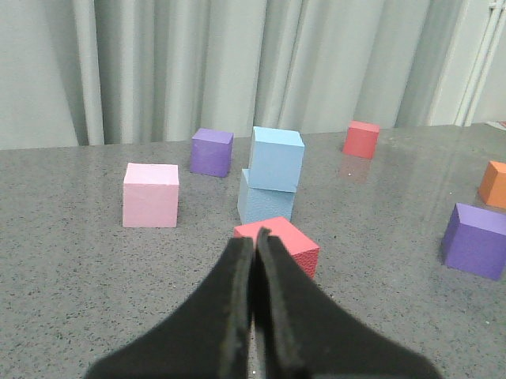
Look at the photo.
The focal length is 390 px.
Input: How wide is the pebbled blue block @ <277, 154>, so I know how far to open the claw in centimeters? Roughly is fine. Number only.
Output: 6
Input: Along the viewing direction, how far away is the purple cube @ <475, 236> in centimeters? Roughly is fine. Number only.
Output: 45
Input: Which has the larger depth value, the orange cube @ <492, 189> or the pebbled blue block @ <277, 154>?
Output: orange cube
